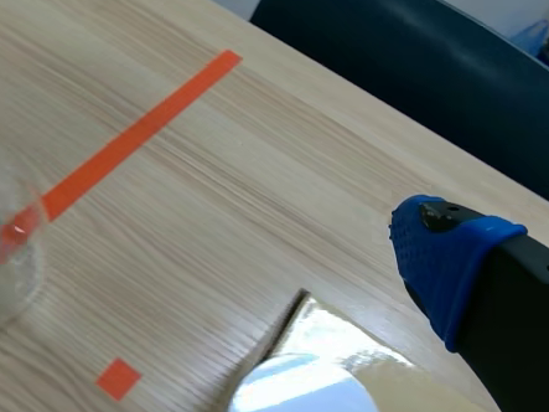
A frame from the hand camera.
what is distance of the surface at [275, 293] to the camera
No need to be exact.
About 355 mm
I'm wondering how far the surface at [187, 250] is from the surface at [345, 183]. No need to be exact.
About 163 mm
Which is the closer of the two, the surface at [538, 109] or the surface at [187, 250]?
The surface at [187, 250]
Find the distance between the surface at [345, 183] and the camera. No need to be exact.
About 441 mm
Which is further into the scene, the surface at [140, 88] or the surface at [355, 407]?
The surface at [140, 88]
